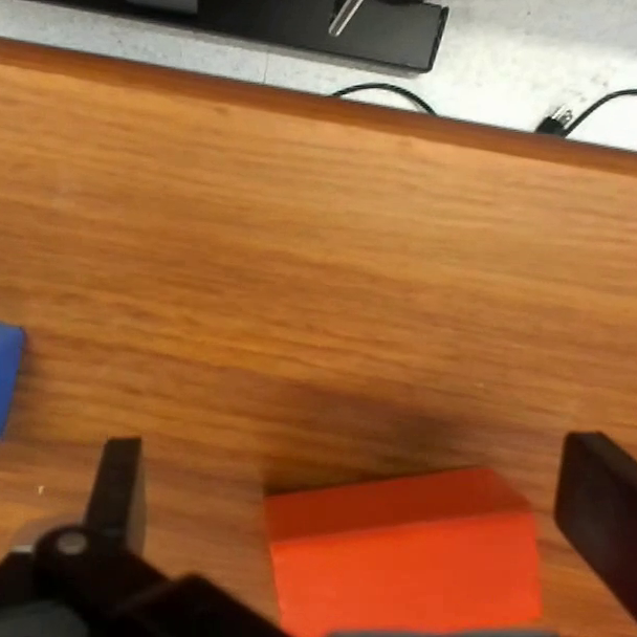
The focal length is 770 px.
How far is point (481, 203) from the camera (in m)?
0.183
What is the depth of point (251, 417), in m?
0.196
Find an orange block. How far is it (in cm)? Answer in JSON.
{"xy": [404, 553], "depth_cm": 15.3}
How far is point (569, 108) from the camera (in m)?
0.835
